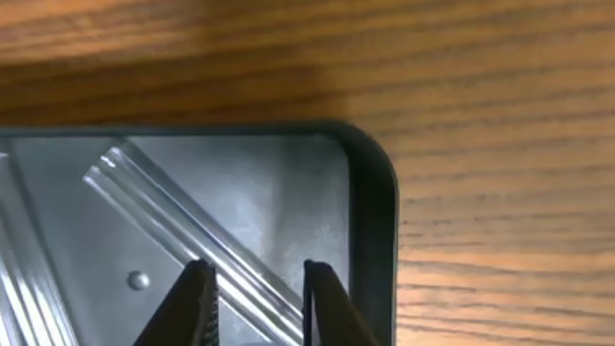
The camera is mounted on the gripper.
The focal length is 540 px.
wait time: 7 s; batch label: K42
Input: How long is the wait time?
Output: The wait time is 7 seconds.
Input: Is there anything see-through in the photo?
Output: Yes, there are clear tube-like objects in view.
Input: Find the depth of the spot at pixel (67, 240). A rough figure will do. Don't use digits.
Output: Twenty centimetres
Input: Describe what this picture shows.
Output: A dark tray with rounded corners holds clear, shiny tube-like objects on a wood-grain surface, with two dark gripper fingers at the bottom edge.
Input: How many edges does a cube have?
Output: Twelve edges
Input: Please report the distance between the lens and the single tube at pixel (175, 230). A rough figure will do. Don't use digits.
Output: Twenty centimetres
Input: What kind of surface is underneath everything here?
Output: It is a brown wooden surface with a visible grain.
